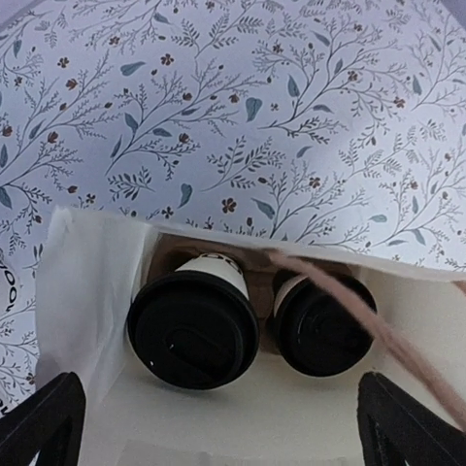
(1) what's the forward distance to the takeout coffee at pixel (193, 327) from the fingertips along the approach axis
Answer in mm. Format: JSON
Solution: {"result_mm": 93}
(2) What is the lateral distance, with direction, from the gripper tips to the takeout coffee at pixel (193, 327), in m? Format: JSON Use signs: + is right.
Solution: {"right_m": -0.017}
